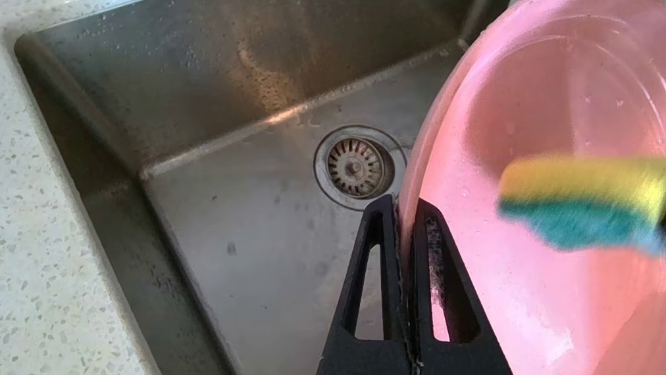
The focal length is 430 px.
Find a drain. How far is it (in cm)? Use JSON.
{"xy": [358, 161], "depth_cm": 51.8}
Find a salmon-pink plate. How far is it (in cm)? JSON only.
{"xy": [583, 78], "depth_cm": 19.3}
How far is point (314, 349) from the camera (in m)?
0.441
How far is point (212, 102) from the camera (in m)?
0.442
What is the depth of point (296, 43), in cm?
43.5
